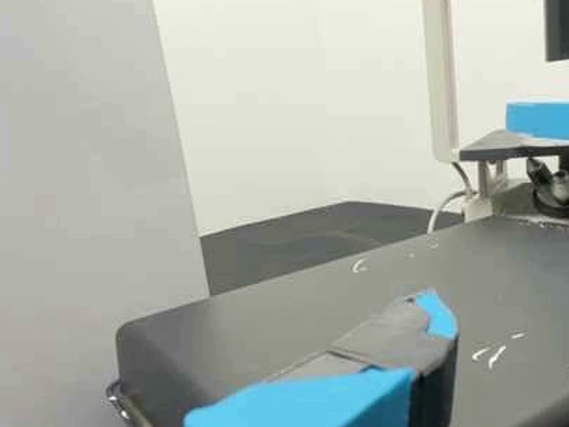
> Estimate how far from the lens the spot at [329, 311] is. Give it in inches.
Approximately 13.9 inches.
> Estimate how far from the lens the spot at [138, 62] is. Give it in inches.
Approximately 16.6 inches.
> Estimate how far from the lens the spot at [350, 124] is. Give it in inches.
Approximately 51.4 inches.
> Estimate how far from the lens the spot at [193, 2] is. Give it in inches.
Approximately 45.4 inches.
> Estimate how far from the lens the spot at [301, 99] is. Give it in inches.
Approximately 51.4 inches.
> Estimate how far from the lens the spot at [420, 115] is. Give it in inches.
Approximately 45.7 inches.
